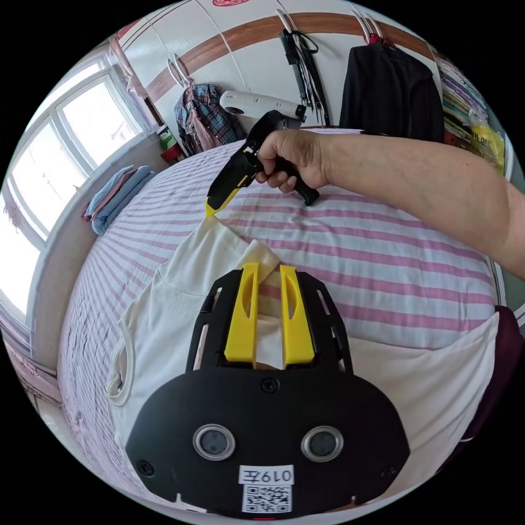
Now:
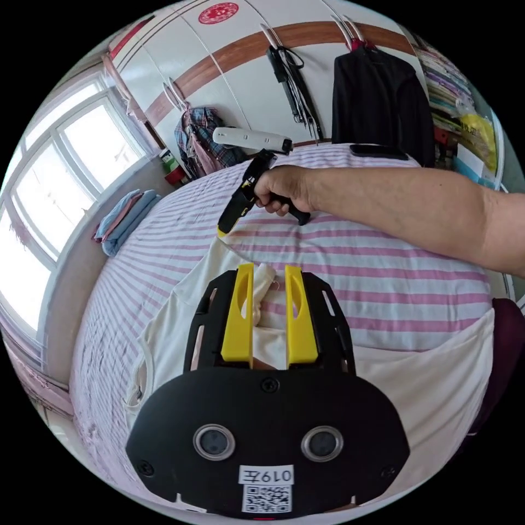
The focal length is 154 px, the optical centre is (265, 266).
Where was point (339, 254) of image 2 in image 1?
[351, 235]
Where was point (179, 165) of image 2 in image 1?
[176, 143]
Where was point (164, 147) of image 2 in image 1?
[162, 124]
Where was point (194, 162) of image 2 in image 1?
[193, 139]
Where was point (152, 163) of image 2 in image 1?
[148, 140]
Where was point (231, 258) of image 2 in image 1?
[225, 235]
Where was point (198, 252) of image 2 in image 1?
[189, 227]
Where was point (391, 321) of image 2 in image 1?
[405, 314]
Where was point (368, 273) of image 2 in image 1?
[382, 259]
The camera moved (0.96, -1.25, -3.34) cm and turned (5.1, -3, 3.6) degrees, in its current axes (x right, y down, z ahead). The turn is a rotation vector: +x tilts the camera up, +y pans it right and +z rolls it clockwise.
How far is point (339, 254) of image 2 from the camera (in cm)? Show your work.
Match in image 1: (351, 235)
Lens distortion: too large to triangulate
Depth by eye ≈ 21.1 cm
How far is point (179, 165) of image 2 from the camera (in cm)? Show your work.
Match in image 1: (176, 143)
Lens distortion: too large to triangulate
Depth by eye ≈ 129.1 cm
